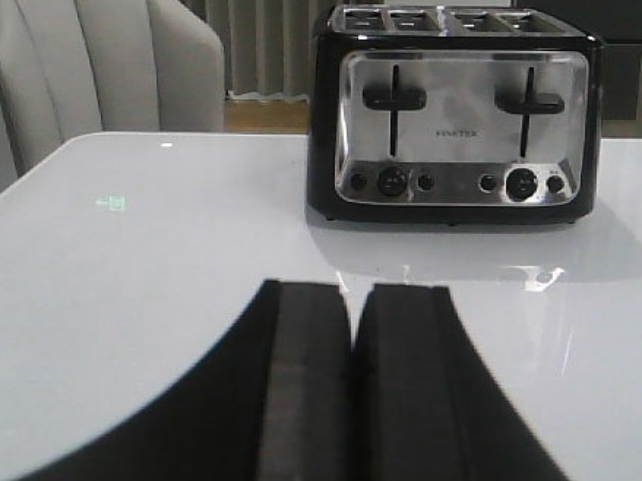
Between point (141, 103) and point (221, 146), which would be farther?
point (141, 103)

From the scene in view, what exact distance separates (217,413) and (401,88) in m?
0.546

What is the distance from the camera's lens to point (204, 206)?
70.8cm

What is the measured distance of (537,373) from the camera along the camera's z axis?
453mm

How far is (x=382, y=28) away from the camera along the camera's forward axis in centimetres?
65.1

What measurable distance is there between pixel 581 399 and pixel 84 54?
4.497ft

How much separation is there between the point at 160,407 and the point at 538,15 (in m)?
0.732

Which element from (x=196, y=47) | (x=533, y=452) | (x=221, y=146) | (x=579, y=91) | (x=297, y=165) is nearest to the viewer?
(x=533, y=452)

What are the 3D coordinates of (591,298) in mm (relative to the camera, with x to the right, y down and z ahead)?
(203, 44, 537)

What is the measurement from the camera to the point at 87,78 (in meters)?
1.538

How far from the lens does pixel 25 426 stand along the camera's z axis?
0.416 metres

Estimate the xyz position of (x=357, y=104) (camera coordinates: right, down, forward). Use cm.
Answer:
(3.1, -11.7, 60.8)

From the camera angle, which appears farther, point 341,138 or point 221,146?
point 221,146

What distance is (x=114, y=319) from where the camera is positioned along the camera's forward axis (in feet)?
1.690

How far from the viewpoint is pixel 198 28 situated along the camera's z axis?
5.306 feet

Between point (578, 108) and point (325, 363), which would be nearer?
point (325, 363)

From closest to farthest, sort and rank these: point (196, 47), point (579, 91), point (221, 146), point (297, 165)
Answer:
point (579, 91)
point (297, 165)
point (221, 146)
point (196, 47)

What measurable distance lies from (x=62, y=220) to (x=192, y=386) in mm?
632

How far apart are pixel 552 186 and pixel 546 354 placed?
8.15 inches

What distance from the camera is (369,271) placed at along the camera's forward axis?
580 millimetres

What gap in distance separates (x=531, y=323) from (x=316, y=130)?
0.819ft

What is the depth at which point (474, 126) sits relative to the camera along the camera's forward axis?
0.615 m

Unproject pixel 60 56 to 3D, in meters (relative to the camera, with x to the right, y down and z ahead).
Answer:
(-0.529, -0.376, 1.468)
